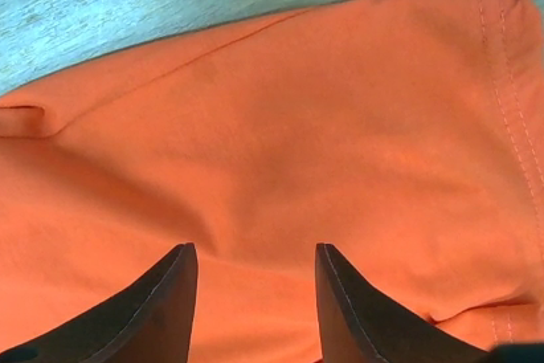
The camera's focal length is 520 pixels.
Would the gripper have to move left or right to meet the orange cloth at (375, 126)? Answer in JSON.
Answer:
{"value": "right"}
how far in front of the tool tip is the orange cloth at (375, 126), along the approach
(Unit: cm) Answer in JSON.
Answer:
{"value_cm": 5.8}
